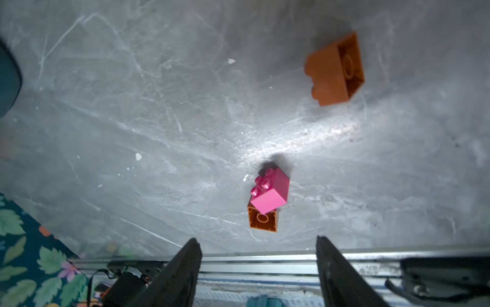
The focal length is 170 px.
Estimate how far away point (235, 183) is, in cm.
20.5
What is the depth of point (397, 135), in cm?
13.7
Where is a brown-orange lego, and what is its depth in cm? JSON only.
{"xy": [334, 64], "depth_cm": 9.9}
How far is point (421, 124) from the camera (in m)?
0.129
